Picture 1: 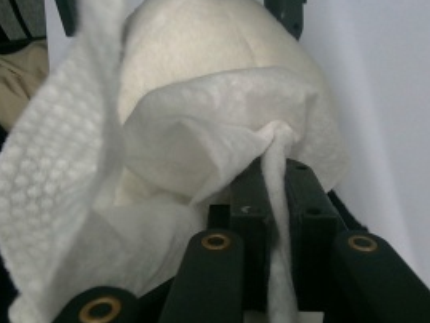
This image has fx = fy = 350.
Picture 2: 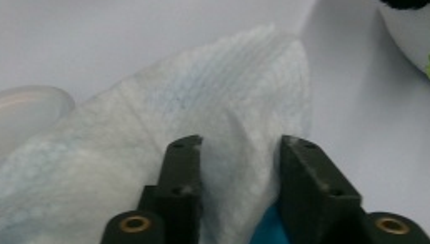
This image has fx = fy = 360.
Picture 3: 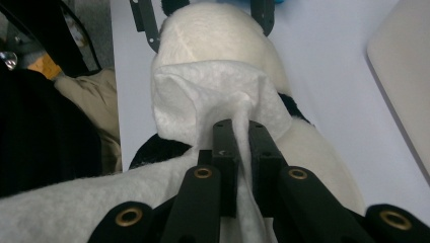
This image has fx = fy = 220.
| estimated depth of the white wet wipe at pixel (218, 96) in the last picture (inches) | 4.6 |
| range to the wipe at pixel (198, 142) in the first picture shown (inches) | 3.7 |
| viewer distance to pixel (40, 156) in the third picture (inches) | 10.9 |
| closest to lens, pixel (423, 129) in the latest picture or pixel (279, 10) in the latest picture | pixel (423, 129) in the latest picture |
